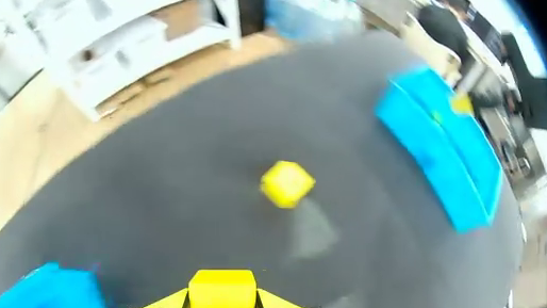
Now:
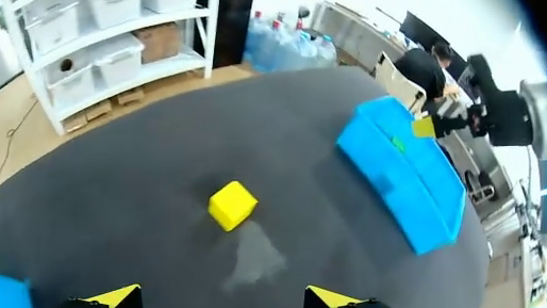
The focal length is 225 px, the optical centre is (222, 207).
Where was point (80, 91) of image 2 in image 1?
[107, 76]
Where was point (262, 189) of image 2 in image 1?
[313, 167]
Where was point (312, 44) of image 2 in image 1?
[336, 6]
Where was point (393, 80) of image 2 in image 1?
[422, 42]
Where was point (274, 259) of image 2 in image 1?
[328, 234]
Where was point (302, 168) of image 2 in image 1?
[349, 144]
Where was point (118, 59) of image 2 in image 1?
[141, 40]
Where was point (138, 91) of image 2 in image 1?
[167, 69]
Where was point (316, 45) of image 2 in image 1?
[340, 7]
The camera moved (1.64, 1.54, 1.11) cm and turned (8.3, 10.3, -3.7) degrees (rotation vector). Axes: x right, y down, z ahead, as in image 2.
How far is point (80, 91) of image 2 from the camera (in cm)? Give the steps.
Match in image 1: (107, 76)
Lens distortion: too large to triangulate
Depth by eye ≈ 99.8 cm
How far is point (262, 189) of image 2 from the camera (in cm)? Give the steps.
Match in image 1: (313, 167)
Lens distortion: too large to triangulate
Depth by eye ≈ 25.1 cm
